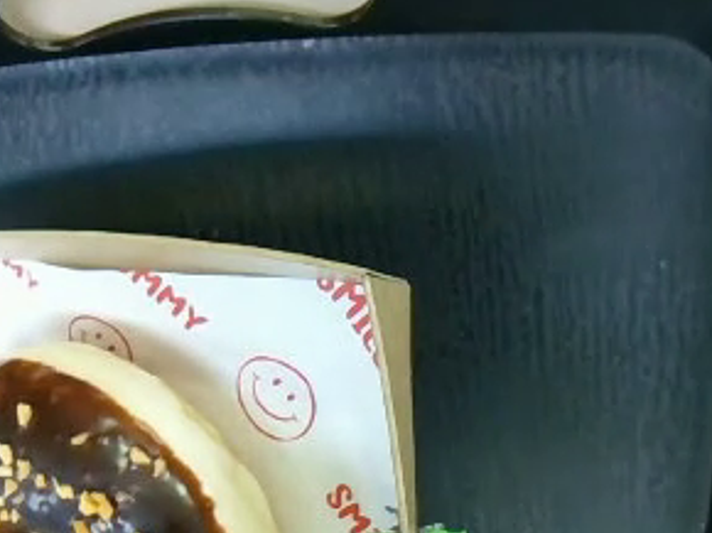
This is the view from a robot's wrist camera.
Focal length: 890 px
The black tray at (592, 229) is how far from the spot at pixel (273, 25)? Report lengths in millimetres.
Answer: ~86 millimetres
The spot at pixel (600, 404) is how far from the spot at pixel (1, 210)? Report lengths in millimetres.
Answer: ~155 millimetres
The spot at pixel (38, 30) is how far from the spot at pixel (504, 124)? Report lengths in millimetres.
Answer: ~110 millimetres
